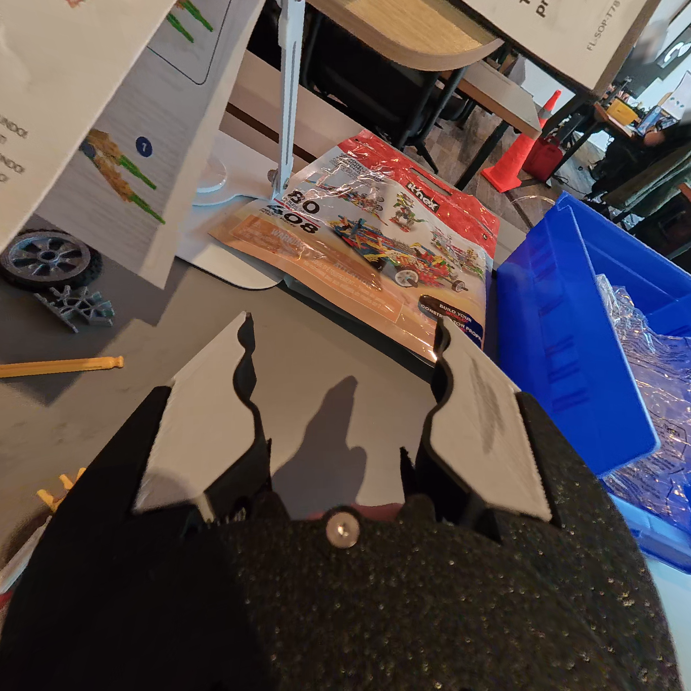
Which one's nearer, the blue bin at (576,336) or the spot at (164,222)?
spot at (164,222)

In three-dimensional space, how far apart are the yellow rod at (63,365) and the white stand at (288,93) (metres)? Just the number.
0.198

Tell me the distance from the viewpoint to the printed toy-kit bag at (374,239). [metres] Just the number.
0.298

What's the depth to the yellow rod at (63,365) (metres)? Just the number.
0.146

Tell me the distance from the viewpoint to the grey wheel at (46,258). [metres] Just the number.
0.172

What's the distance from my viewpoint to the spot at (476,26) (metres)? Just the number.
0.119

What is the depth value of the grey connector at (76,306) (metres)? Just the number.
0.161

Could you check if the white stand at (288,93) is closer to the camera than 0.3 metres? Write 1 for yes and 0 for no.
1

